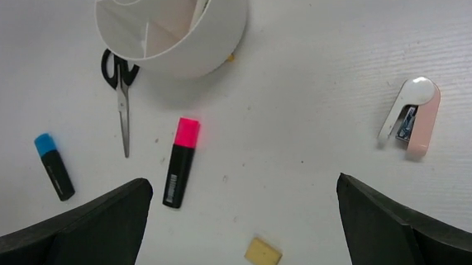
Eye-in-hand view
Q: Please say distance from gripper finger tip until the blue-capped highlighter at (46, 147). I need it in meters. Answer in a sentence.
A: Right now, the blue-capped highlighter at (46, 147) is 0.431 m from the gripper tips.
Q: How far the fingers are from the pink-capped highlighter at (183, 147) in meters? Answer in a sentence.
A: The gap between the jaw tips and the pink-capped highlighter at (183, 147) is about 0.238 m.
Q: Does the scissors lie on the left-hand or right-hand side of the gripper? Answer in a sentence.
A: Aligning the TCP with the scissors requires a shift to the left.
